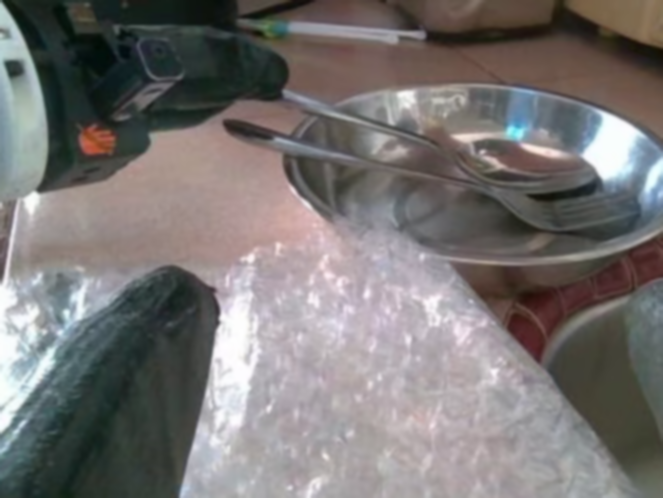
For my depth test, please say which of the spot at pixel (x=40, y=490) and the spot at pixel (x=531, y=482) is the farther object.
spot at pixel (x=531, y=482)
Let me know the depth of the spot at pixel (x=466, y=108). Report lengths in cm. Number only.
31.4
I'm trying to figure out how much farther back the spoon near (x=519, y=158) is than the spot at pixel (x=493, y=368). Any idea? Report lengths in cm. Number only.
13.5
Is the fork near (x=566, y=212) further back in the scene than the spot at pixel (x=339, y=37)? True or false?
false
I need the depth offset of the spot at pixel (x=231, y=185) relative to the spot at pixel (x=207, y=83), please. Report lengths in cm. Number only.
8.4
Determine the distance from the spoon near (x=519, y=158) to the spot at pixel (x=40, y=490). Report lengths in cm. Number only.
27.1
